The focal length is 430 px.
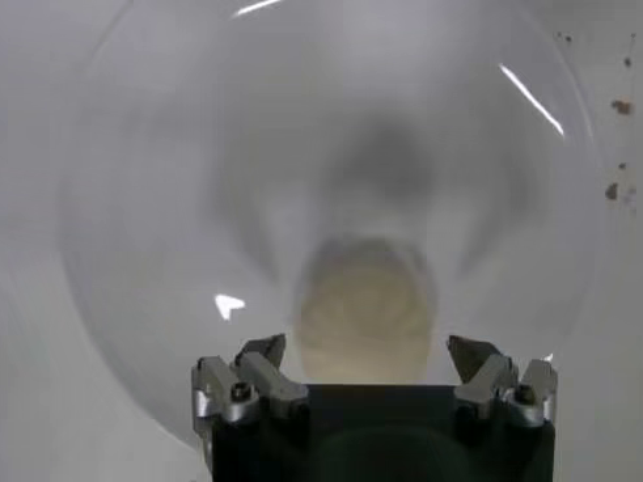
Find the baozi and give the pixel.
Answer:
(364, 315)

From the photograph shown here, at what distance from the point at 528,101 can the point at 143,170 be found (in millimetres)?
233

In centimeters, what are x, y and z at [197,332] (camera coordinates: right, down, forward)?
(-7.3, 5.4, 25.9)

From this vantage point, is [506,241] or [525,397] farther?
[506,241]

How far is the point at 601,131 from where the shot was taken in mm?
273

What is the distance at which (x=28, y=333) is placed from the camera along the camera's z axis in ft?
0.867

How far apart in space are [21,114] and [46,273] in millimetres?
93

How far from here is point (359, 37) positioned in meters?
0.254

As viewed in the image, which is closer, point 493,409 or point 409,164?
point 493,409

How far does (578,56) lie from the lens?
27.0 centimetres

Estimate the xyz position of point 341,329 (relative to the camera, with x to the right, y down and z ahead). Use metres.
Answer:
(0.013, 0.054, 0.264)

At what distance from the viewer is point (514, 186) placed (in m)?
0.267

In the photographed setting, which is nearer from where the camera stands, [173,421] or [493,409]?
[493,409]

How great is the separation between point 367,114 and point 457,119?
57 millimetres

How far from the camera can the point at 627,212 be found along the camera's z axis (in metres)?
0.278

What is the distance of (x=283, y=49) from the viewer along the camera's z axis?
0.253m

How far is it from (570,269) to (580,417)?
10.7 centimetres

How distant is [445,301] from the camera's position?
27.2 centimetres
